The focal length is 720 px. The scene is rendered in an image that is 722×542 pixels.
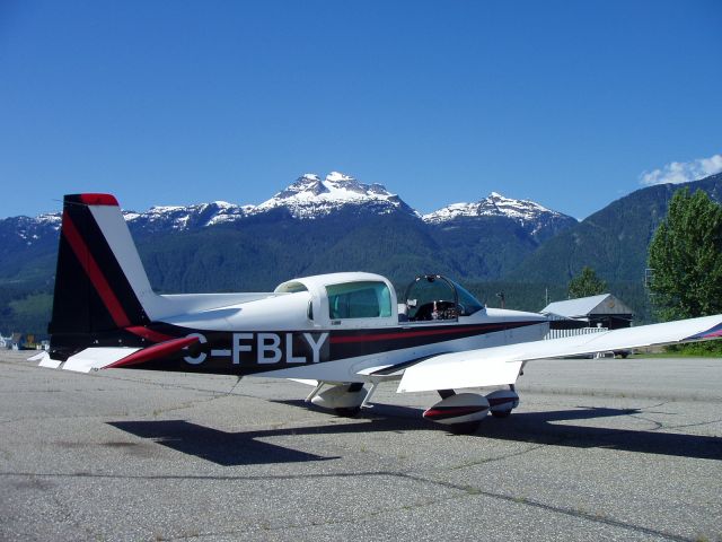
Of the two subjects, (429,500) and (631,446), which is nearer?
(429,500)

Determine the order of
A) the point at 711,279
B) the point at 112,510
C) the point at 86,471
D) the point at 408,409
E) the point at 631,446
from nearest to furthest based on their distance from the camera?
the point at 112,510 < the point at 86,471 < the point at 631,446 < the point at 408,409 < the point at 711,279

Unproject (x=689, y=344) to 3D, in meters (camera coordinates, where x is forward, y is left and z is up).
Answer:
(44.94, -20.43, -4.59)

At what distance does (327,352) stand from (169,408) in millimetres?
4015

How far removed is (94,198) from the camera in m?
9.80

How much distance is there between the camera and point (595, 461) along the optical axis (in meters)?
8.12

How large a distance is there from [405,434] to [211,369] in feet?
9.53

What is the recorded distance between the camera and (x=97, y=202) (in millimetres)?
9805

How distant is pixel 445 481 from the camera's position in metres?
7.02

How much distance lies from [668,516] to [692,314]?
56.7 m

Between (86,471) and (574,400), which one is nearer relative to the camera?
(86,471)

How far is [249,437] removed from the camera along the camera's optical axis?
9.84 meters

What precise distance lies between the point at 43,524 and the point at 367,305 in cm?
671

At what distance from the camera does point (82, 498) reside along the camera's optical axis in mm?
6156

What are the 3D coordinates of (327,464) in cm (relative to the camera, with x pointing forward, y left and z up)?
(784, 36, -210)

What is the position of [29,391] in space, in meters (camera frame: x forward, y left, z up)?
(16.55, 7.58, -2.75)

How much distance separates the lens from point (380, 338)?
37.4ft

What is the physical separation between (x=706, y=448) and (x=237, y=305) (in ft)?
21.6

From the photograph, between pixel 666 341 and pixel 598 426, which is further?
pixel 598 426

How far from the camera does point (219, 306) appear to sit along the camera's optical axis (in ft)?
35.1

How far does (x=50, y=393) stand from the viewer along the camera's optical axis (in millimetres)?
16094

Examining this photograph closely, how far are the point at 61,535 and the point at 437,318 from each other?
7925 millimetres

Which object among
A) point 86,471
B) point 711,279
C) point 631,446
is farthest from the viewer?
point 711,279
